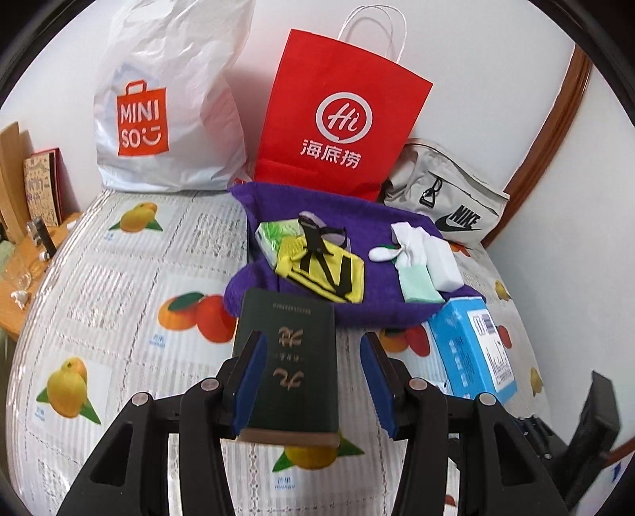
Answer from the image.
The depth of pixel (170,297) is 0.225 metres.
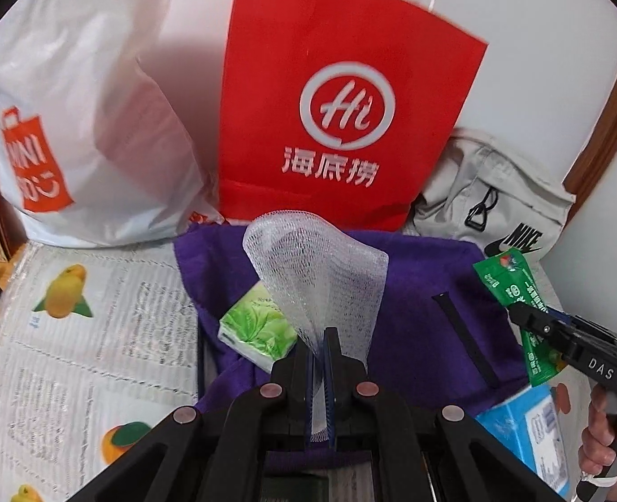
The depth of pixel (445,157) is 0.314 metres.
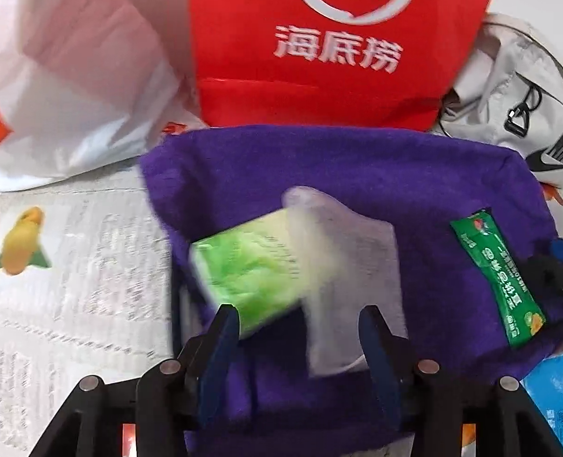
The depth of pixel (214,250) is 0.149 metres.
